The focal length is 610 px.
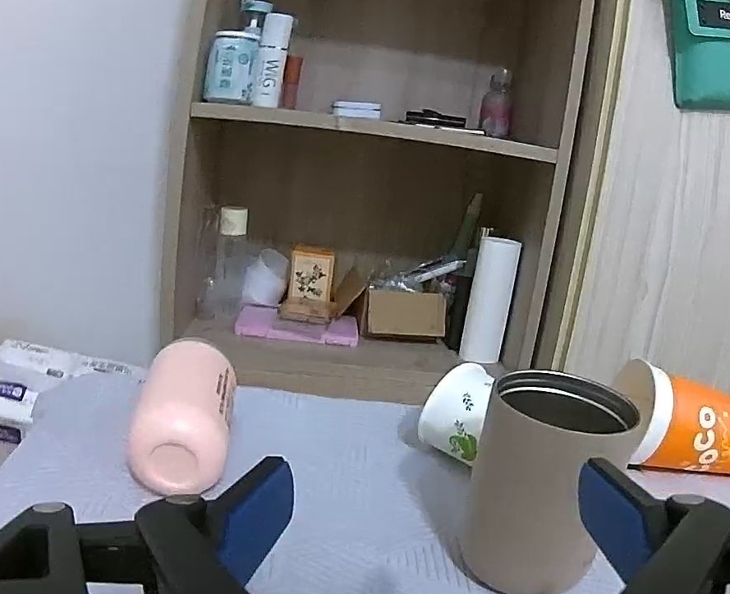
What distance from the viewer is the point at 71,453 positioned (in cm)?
35.0

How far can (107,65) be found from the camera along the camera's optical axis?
0.981 meters

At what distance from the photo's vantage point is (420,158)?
98.8 cm

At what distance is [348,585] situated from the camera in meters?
0.276

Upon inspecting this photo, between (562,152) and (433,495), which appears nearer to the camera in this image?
(433,495)

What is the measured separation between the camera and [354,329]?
0.889 meters

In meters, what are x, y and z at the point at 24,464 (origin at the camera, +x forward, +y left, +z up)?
(0.324, 0.212, -0.099)

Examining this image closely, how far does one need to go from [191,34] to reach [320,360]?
0.446m

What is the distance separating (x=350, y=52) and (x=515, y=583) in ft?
2.838

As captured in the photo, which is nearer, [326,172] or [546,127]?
[546,127]

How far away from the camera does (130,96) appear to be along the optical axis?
99.9 centimetres

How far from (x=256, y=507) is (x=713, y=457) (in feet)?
1.320

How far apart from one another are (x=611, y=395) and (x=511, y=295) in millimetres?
555

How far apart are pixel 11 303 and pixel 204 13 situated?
0.747 meters

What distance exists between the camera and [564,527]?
26.2cm

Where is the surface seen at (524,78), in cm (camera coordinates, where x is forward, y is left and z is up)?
(88.6, -24.0, 34.2)

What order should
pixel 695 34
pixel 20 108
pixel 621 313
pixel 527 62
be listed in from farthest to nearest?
pixel 20 108
pixel 527 62
pixel 621 313
pixel 695 34

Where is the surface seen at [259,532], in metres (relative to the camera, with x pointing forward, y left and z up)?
(0.121, 0.023, -0.049)

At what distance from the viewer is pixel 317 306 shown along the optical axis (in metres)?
0.903

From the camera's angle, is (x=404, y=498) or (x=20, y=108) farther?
(x=20, y=108)

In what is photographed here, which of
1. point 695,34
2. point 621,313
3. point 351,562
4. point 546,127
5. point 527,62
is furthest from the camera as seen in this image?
point 527,62

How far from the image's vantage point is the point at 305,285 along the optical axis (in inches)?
36.80

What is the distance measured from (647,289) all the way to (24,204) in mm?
1073
